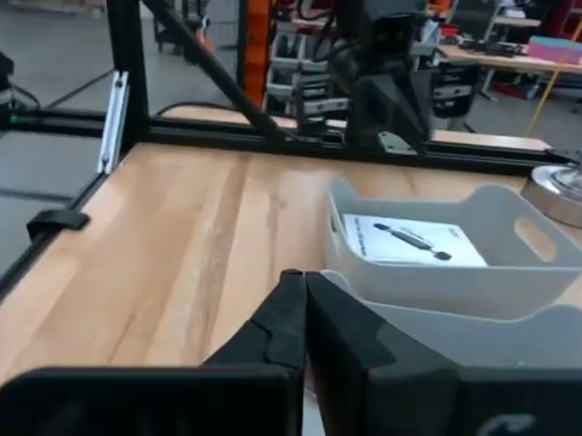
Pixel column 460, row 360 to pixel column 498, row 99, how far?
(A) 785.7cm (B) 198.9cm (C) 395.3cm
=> C
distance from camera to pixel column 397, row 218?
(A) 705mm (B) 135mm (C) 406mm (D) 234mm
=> C
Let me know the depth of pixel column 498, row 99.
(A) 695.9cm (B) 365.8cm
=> B
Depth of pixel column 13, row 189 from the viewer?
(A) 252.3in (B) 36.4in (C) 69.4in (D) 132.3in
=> C
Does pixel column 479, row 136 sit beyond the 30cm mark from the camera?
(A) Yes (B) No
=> A
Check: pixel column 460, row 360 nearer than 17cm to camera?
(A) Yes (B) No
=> B
